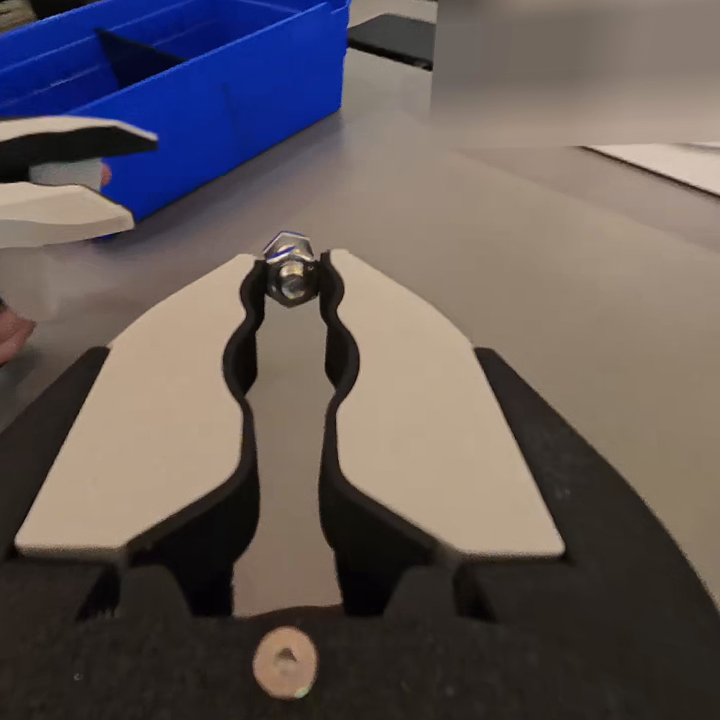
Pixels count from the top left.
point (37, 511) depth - 2.5 inches
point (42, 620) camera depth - 2.2 inches
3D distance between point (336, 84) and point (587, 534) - 18.7 inches
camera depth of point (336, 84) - 17.9 inches
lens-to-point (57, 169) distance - 9.4 inches
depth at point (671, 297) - 12.7 inches
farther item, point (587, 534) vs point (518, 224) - Point (518, 224)
